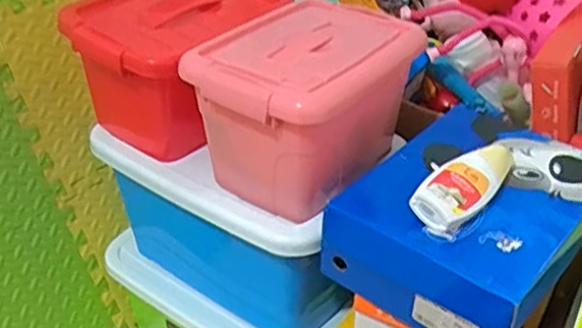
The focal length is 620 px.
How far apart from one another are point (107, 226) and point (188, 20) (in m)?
0.425

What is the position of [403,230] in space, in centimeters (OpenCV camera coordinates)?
(11.4, 6.8, 62.3)

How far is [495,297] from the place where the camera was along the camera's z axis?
535mm

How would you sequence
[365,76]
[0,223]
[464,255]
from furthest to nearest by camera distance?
[0,223] > [365,76] > [464,255]

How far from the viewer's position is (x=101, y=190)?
3.420ft

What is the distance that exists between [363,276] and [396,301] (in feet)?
0.139

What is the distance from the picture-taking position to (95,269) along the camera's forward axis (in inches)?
41.67

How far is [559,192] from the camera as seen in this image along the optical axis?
0.643m

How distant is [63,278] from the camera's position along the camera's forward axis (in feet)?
3.352

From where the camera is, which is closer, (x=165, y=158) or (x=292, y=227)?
(x=292, y=227)

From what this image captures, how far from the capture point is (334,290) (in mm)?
874

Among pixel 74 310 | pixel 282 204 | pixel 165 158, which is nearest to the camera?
pixel 282 204

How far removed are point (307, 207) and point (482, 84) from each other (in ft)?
1.396

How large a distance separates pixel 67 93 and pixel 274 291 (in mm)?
450

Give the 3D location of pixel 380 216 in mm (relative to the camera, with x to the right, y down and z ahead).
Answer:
(91, 54, 628)

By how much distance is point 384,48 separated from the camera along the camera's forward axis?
0.683 metres

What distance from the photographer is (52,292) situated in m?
1.013

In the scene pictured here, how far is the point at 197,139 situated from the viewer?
0.798 m

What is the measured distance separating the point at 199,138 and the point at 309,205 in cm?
18.4

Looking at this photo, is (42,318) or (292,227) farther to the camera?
(42,318)

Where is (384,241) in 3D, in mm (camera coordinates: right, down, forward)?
(95, 79, 625)

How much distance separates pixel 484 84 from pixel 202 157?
46.3cm
